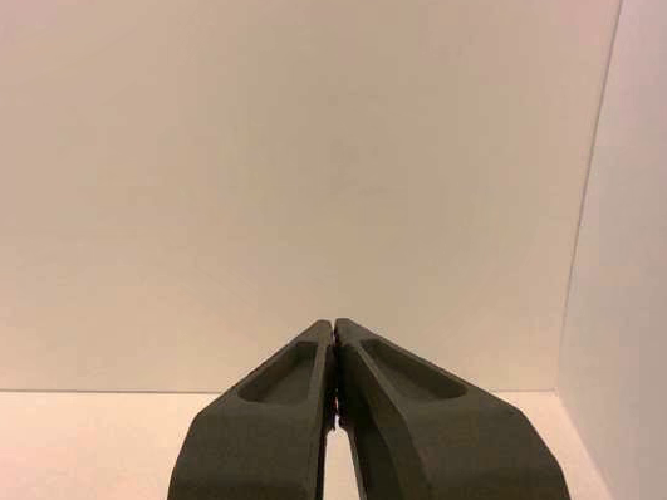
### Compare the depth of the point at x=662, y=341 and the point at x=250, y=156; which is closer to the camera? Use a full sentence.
In this photo, of the point at x=662, y=341 and the point at x=250, y=156, the one closer to the camera is the point at x=662, y=341.

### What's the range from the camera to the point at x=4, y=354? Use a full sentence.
From the lens, the point at x=4, y=354 is about 0.67 m away.

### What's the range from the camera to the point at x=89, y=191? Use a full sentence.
The estimated depth of the point at x=89, y=191 from the camera is 0.58 m.

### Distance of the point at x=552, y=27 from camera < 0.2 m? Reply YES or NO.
NO

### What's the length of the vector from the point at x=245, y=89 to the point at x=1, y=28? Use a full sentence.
The point at x=245, y=89 and the point at x=1, y=28 are 0.26 m apart.

